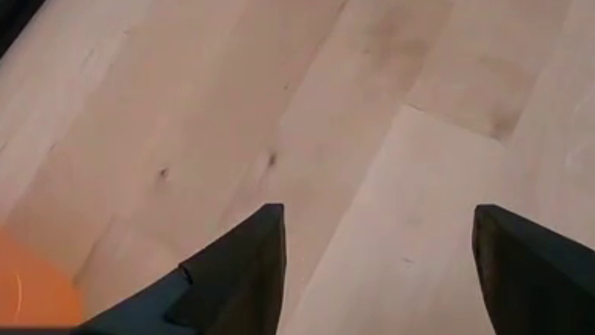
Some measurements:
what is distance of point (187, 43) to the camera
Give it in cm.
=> 25.2
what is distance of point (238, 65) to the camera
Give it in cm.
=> 24.2
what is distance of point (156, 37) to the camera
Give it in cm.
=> 25.8
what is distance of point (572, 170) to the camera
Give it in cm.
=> 19.0
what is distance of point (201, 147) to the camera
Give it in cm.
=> 23.3
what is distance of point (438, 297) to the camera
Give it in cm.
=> 18.9
